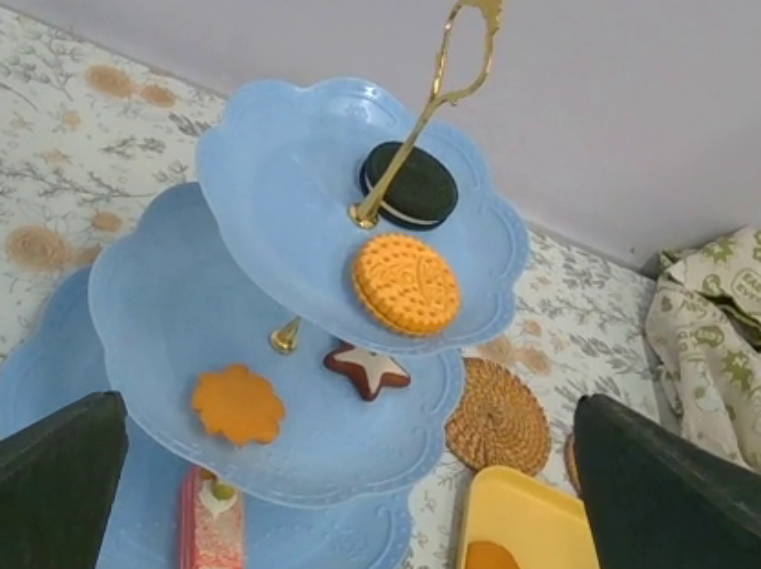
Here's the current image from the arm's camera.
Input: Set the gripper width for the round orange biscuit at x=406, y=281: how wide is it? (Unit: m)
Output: About 0.047 m.
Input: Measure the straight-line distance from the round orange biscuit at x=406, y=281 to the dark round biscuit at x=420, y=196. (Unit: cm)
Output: About 5.4 cm.
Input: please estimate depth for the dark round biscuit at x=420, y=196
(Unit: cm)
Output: About 35.7 cm.
